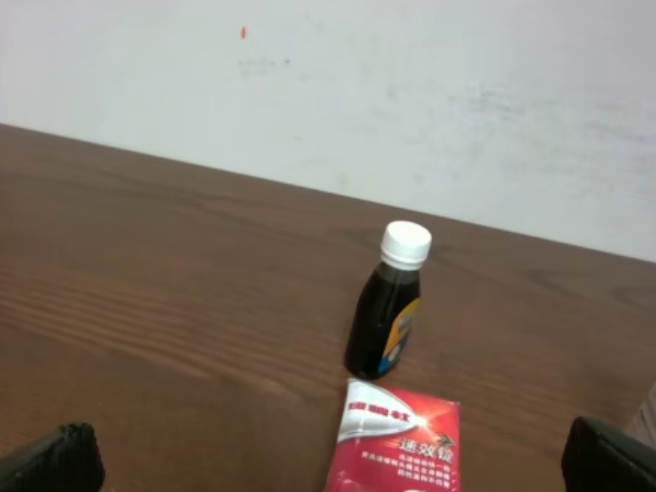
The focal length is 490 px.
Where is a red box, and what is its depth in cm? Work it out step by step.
Pixel: (393, 491)
Endpoints: (336, 453), (459, 480)
Apparent size = √((459 − 336)² + (480 − 453)²) = 126 px
Physical size ≈ 6.4 cm
Distance from the camera = focal length × physical size / apparent size = 490 × 6.4 / 126 = 24.9 cm
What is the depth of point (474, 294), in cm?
47.0
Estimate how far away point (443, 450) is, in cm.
26.2
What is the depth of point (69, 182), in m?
0.537
